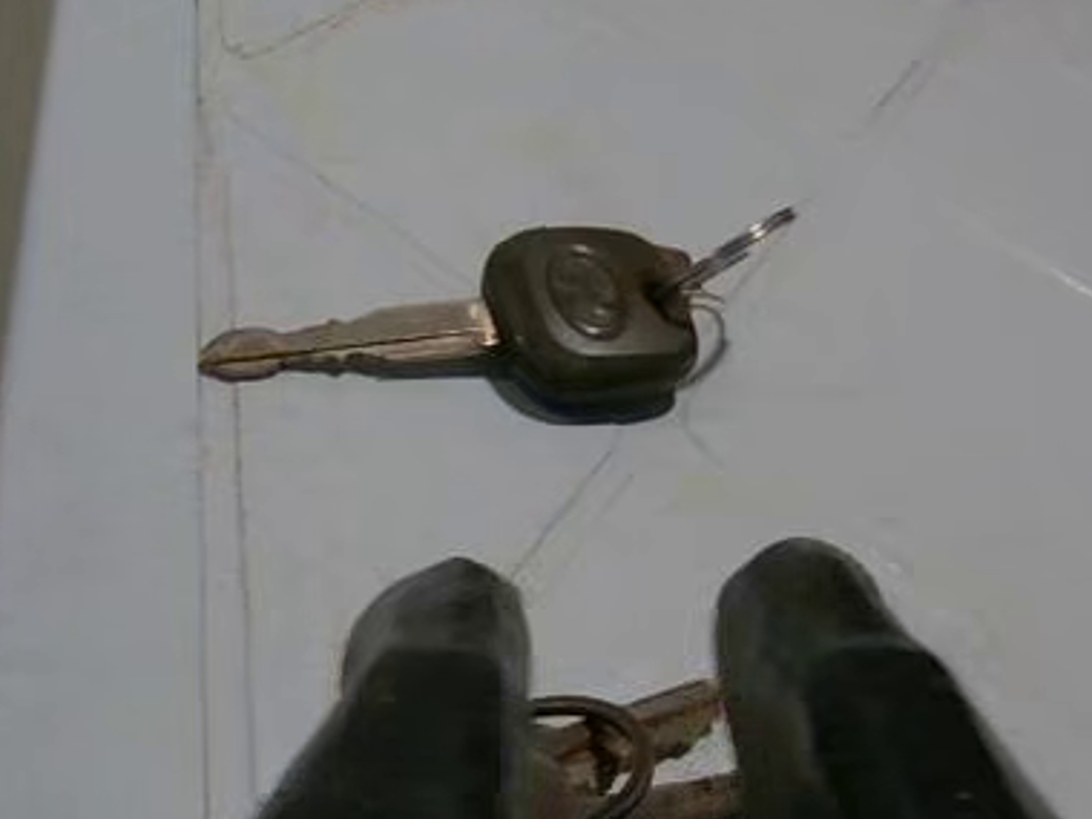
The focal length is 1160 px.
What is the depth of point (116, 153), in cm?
19.6
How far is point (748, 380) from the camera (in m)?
0.195
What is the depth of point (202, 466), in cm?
15.6
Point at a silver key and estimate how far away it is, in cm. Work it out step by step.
Location: (435, 334)
Edge pixels: (199, 360), (496, 329)
Apparent size = sqrt((496 - 199)**2 + (360 - 329)**2) = 299 px
True size ~ 4.5 cm
Distance = focal length * true size / apparent size = 1160 * 4.5 / 299 = 17.5 cm
